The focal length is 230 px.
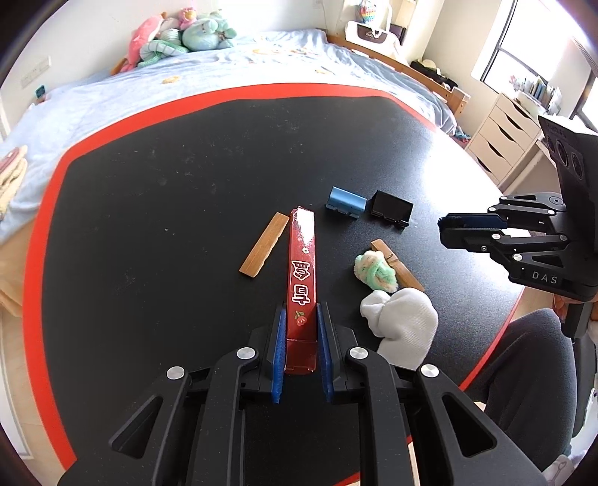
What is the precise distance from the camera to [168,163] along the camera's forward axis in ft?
0.67

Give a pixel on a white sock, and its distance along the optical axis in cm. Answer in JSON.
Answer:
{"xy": [400, 321], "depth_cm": 12.0}

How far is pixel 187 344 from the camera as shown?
0.13 m

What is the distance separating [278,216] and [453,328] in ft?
0.59

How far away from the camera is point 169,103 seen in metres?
0.28

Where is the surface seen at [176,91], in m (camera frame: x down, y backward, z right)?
(-0.429, -0.430, -0.333)

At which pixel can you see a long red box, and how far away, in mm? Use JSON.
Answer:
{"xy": [302, 269], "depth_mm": 125}

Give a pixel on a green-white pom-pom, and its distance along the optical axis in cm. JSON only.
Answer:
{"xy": [375, 270], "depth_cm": 16.0}

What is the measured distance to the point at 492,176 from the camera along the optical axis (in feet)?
3.39

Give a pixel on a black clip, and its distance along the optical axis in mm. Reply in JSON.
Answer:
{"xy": [392, 207], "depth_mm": 204}

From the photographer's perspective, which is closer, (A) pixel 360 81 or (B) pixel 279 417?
(B) pixel 279 417

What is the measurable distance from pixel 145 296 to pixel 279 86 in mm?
405

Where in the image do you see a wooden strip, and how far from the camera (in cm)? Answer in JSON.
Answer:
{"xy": [265, 244], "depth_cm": 17.0}

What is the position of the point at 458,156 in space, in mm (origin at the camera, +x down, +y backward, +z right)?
(-182, -330, 293)

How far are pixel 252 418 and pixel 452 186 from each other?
35.4cm

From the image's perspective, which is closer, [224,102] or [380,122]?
[224,102]

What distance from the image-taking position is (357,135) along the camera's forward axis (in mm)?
282

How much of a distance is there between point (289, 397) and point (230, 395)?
83mm

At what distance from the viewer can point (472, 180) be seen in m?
0.30

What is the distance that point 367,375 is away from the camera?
0.215 ft

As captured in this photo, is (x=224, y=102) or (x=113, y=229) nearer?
(x=113, y=229)

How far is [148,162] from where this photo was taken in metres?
0.20

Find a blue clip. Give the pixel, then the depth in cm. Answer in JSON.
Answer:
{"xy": [345, 201], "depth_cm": 18.6}
